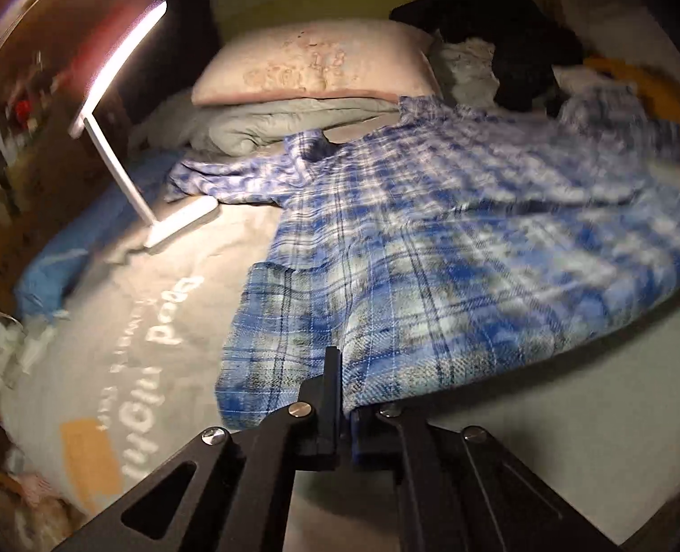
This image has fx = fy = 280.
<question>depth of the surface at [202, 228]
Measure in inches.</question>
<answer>13.6 in.</answer>
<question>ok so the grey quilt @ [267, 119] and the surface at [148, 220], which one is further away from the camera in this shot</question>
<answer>The grey quilt @ [267, 119].</answer>
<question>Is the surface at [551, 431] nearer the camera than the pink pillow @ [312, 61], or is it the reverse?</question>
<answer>The surface at [551, 431].</answer>
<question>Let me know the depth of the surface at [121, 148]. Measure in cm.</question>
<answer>80.2 cm.</answer>
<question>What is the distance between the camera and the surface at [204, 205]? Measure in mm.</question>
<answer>380 mm.</answer>
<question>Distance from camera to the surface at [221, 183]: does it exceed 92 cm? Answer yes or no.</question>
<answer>No.</answer>
